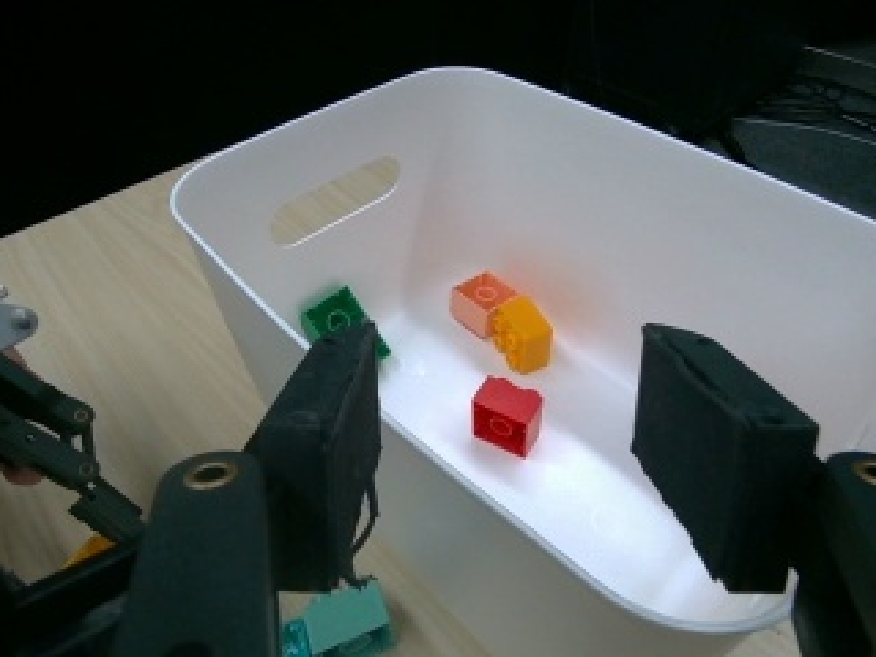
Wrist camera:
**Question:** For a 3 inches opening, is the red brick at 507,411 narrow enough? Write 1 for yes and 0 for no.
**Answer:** 1

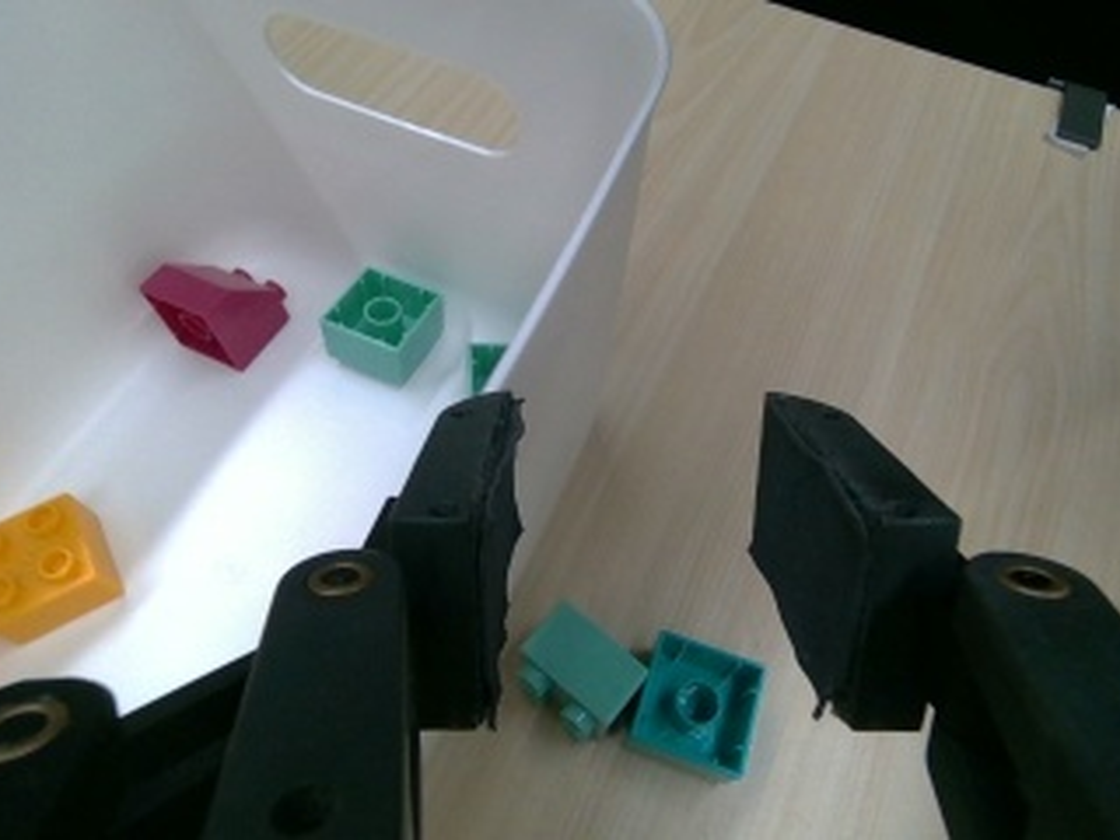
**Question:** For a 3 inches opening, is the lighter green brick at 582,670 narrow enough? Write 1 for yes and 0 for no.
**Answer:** 1

